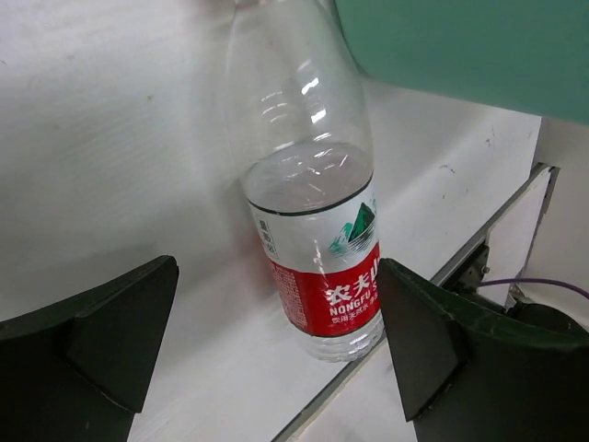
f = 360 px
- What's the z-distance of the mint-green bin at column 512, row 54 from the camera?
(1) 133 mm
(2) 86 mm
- (1)
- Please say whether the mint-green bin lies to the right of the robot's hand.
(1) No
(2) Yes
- (2)
